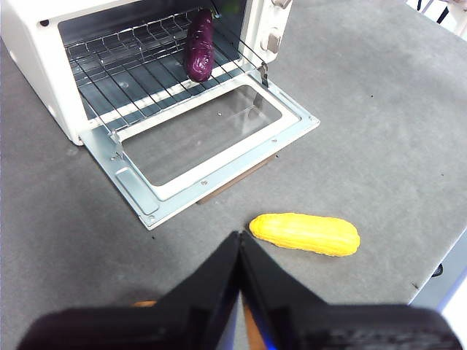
### Please estimate the real-world length of the yellow corn cob, taking its longest visible dimension.
1) 13.8 cm
2) 26.5 cm
3) 7.2 cm
1

### The yellow corn cob less wide than 9 cm?
1) Yes
2) No
1

### From this vantage point, how far off is the cream-white oven?
1) 16.0 cm
2) 31.8 cm
3) 4.1 cm
4) 8.1 cm
2

### Camera-wise, the yellow corn cob or the dark purple eggplant, which is closer?
1) the yellow corn cob
2) the dark purple eggplant
1

